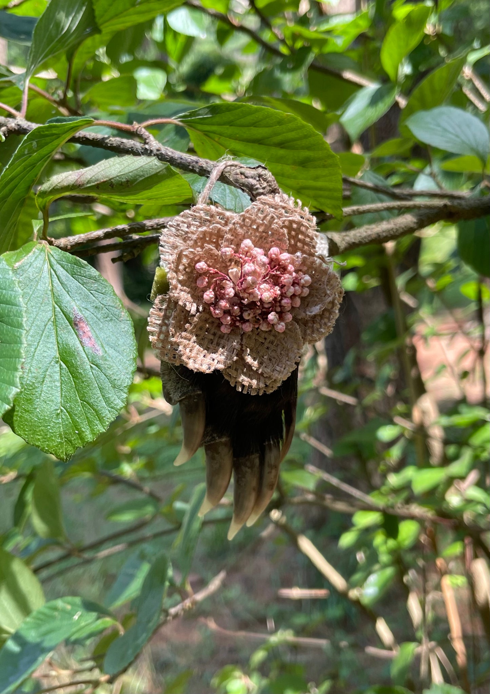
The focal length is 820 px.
- What does the burlap flower ornament at (239, 338) measure across? (Unit: centimeters) Just the number.
= 6.8
- How far is it from the burlap flower ornament at (239, 338) over to the large green leaf at (70, 350)? (Unit: centimeters) Just the number.
= 6.5
- Edge to edge, how wide is the pink bead cluster? (Unit: centimeters) Just the number.
= 4.2
- Can you estimate how long the green leaf at (271, 148) is? (Unit: centimeters) Just the number.
= 7.2
- what length is the burlap flower ornament at (239, 338)
(Unit: centimeters) Just the number.
= 14.1
- i need the depth for the large green leaf at (70, 350)
(Unit: centimeters) Just the number.
= 31.1
